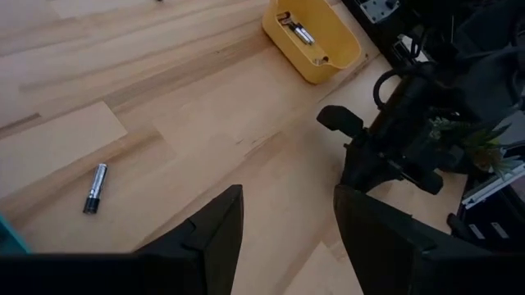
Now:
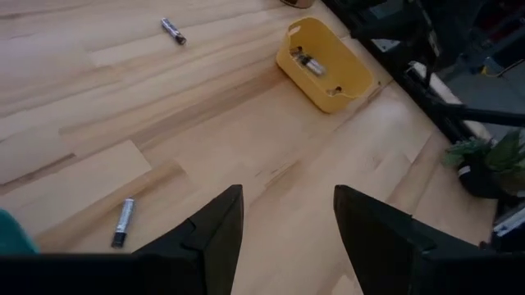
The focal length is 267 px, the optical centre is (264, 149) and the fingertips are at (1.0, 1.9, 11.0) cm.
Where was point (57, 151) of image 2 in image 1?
[18, 110]
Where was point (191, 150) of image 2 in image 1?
[170, 115]
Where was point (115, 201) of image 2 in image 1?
[86, 165]
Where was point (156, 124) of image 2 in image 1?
[132, 85]
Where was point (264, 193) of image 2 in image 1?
[244, 163]
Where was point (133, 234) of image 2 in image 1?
[107, 200]
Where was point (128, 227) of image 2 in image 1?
[101, 193]
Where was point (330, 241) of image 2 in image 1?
[309, 211]
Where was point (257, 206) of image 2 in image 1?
[236, 174]
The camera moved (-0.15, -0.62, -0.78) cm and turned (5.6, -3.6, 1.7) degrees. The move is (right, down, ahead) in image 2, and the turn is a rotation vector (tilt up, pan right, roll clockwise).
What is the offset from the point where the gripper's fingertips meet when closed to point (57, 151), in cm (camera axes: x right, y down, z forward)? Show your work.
Match in image 1: (18, 110)
Lens distortion: small
Corrected for the turn = (18, 110) rotated by (-5.6, 3.6, -1.7) degrees = (48, 144)
Parallax in x = 48 - 57 = -9 px, too small to triangulate
Depth by eye: about 24.8 cm
Right of the camera: about -19.5 cm
Down from the camera: about 0.1 cm
From the fingertips = (right, down, depth) - fingertips = (-19.5, 0.1, 24.8) - (1.0, 1.9, 11.0) = (-20.5, -1.8, 13.8) cm
Is that point where the fingertips would close? no
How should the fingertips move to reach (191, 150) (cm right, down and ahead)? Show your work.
Match in image 1: (170, 115)
Lens distortion: small
Corrected for the turn = (170, 115) rotated by (-5.6, 3.6, -1.7) degrees = (189, 144)
Parallax in y = 144 - 150 = -6 px, too small to triangulate
Depth by eye: about 30.7 cm
Right of the camera = (x - centre x) * depth / focal length = (191 - 264) * 30.7 / 267 = -8.4 cm
Down from the camera = (y - centre y) * depth / focal length = (150 - 149) * 30.7 / 267 = 0.1 cm
From the fingertips = (right, down, depth) - fingertips = (-8.4, 0.1, 30.7) - (1.0, 1.9, 11.0) = (-9.4, -1.8, 19.7) cm
Is that point where the fingertips would close? no
